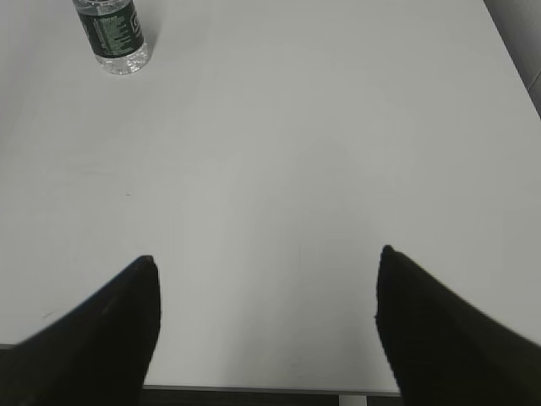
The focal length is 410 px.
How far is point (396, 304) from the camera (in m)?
0.10
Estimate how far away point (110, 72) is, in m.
0.51
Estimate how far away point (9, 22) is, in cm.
57.6
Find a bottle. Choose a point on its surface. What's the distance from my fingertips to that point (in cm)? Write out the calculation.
Where the fingertips would meet: at (268, 274), depth ~ 12.1 cm
Bottle: at (114, 35), depth ~ 44.7 cm
Forward = object depth - fingertip depth = 44.7 - 12.1 = 32.6 cm
Right of the fingertips ~ -16.8 cm
Down from the fingertips ~ -18.9 cm
Straight-line distance = sqrt(forward**2 + right**2 + down**2) = sqrt(32.6**2 + (-16.8)**2 + (-18.9)**2) = 41.3 cm
